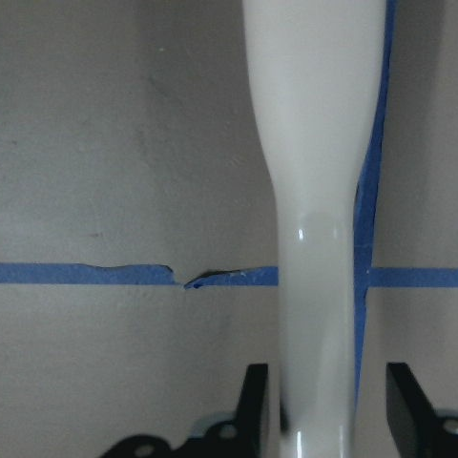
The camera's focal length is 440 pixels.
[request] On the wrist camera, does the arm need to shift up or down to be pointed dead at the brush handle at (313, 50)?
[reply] up
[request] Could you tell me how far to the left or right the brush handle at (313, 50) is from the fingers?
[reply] left 7 millimeters
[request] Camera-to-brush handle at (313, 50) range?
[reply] approximately 118 millimeters
